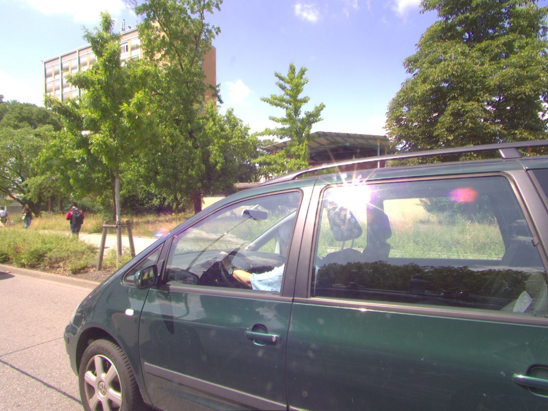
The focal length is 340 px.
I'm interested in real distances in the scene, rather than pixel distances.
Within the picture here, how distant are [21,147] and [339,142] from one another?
3765cm

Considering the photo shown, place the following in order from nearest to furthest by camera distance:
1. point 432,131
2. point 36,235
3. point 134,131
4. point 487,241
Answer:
1. point 487,241
2. point 134,131
3. point 36,235
4. point 432,131

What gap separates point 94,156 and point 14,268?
13.3 ft

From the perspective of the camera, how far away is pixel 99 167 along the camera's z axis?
25.5ft

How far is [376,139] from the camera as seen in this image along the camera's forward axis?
40.8 metres

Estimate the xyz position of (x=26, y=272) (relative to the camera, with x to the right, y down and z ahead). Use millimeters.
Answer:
(-6262, 1615, 8255)

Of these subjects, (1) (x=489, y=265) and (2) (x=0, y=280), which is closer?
(1) (x=489, y=265)

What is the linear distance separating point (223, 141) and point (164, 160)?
4094 millimetres

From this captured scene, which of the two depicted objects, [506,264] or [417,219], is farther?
[506,264]

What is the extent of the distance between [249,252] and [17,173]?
35.6 m

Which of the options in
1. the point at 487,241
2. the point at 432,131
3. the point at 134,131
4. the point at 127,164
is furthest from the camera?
the point at 432,131

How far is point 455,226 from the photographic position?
1.39 meters

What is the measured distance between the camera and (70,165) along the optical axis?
714 inches

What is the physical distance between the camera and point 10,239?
9646 millimetres

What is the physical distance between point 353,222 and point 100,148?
646 centimetres

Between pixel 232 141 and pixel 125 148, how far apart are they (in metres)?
9.52

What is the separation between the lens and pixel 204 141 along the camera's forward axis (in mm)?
21416

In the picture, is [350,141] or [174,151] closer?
[174,151]

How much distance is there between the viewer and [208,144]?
2108 cm

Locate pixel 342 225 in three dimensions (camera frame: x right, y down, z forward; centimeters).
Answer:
(35, 10, 172)

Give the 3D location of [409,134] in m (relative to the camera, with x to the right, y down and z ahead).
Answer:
(5.87, -2.95, 14.83)

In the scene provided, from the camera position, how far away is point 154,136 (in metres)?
8.16

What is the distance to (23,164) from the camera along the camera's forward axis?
2801 cm
